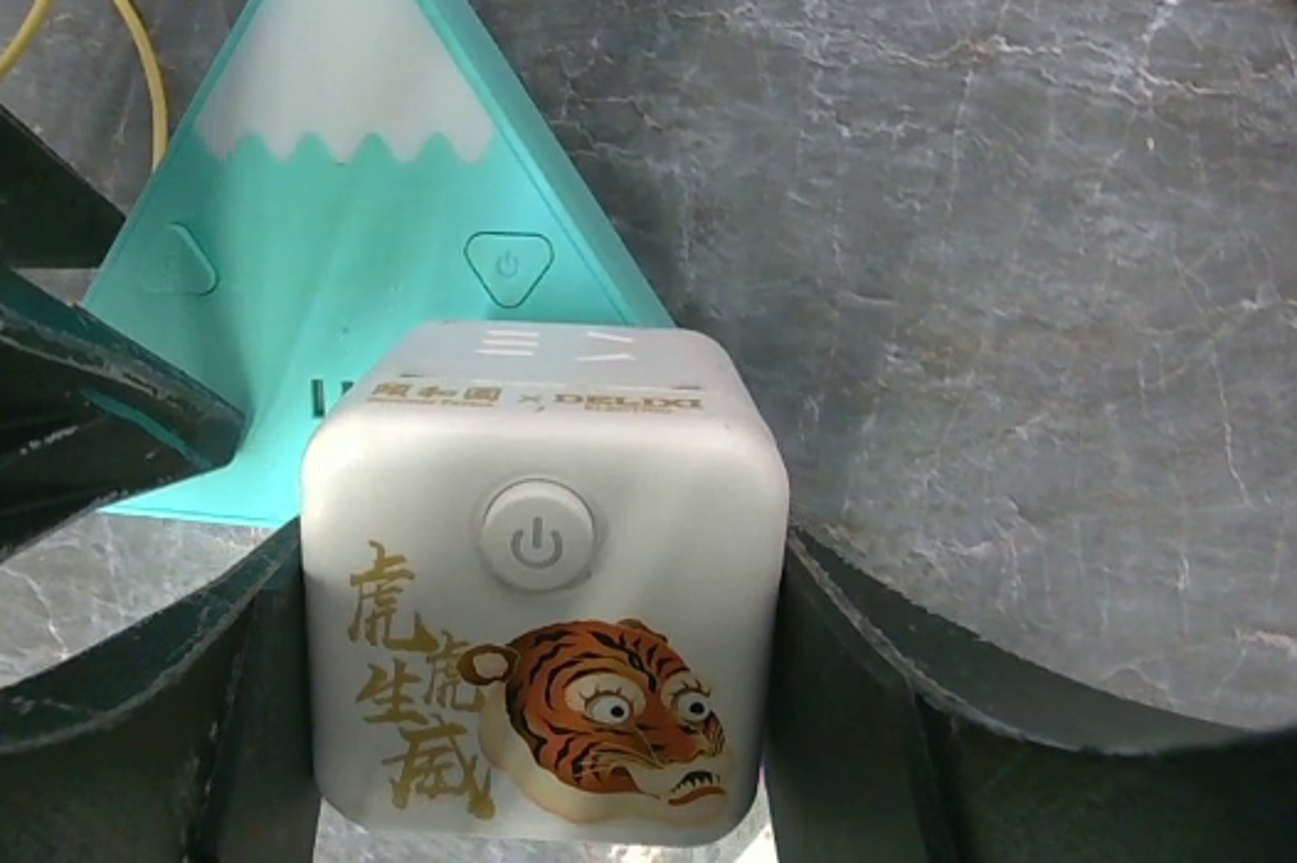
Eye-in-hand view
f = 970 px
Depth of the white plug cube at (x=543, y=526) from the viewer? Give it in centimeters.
10.8 cm
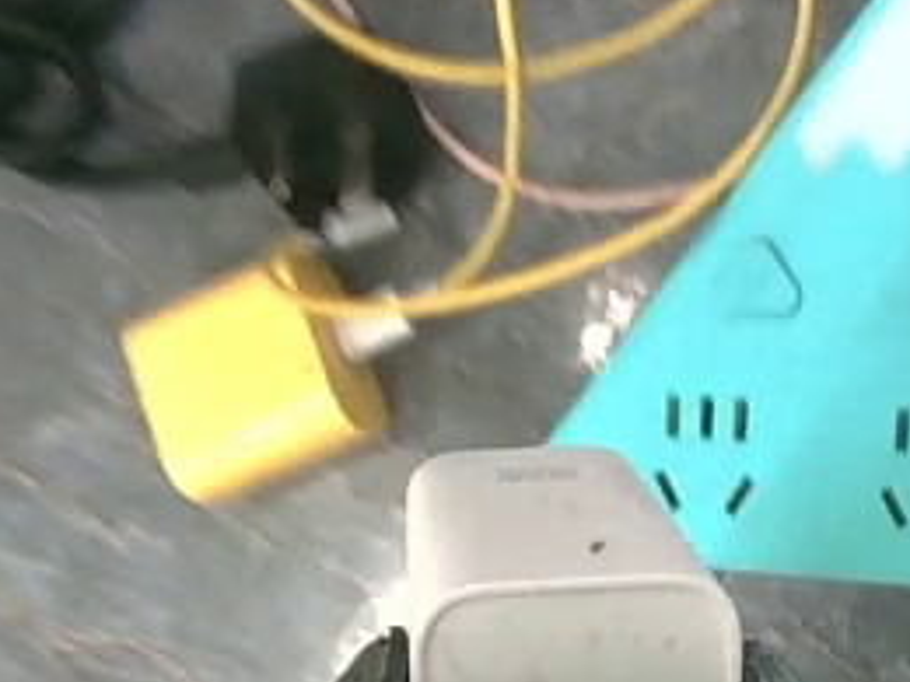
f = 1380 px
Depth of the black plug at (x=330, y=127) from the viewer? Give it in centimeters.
28.0 cm
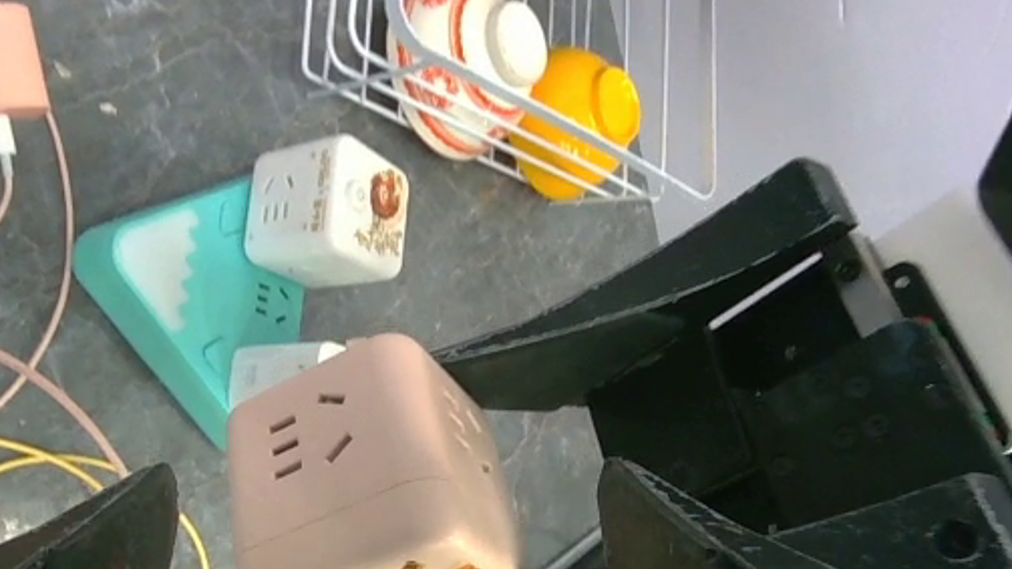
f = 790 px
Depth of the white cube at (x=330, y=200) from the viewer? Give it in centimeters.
35.0 cm
